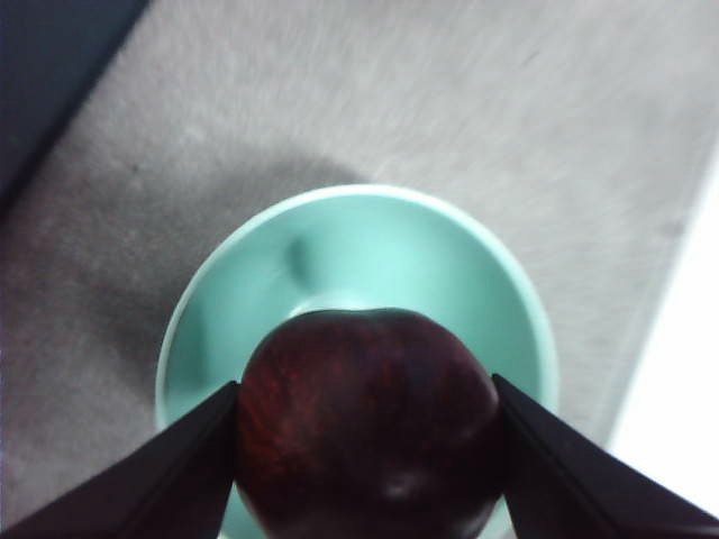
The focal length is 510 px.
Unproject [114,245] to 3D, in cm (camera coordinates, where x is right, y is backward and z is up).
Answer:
(-9.5, -19.2, 0.9)

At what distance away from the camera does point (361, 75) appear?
219mm

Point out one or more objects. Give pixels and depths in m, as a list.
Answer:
- plum [370,421]: 0.099 m

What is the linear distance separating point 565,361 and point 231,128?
17.7cm

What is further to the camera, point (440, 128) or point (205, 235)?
point (440, 128)

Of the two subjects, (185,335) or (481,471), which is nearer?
(481,471)

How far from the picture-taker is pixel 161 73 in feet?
0.656

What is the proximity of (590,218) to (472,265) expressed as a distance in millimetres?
98

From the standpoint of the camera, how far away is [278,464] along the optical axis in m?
0.102

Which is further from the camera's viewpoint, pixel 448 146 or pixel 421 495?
pixel 448 146

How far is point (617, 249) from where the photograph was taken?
244 mm

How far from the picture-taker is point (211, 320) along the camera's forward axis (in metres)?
0.162

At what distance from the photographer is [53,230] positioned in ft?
0.615

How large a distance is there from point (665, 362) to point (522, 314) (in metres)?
0.123

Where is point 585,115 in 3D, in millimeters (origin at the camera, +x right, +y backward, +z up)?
(104, -245, 74)

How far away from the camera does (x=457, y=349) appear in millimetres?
115

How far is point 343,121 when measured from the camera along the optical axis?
21.6 centimetres

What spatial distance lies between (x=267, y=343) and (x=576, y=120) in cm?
19.7
